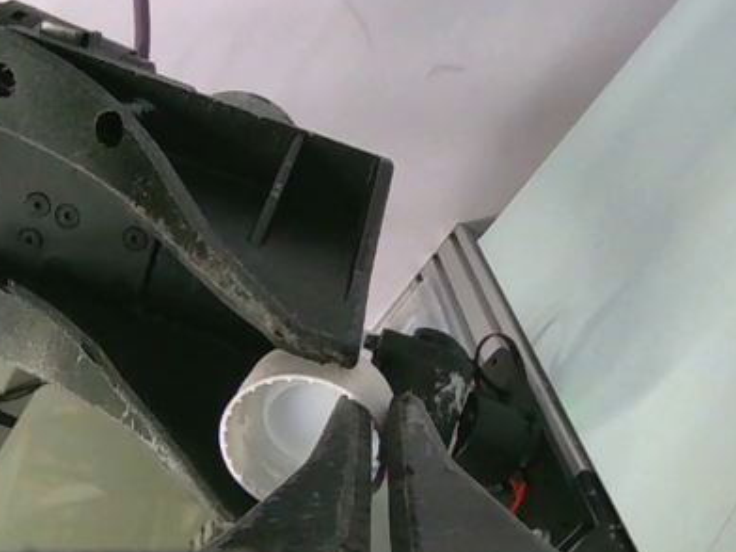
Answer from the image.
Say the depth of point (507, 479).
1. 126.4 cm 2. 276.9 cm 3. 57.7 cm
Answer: 3.
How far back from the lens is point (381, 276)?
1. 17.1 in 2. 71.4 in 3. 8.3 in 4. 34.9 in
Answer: 4.
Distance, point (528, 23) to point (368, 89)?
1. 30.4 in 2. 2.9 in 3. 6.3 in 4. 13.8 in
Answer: 3.
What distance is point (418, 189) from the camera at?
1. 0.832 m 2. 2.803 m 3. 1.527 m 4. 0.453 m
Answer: 1.
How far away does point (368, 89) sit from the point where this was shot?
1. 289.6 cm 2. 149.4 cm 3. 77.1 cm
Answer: 3.
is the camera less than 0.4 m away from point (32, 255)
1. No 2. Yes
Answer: 2.
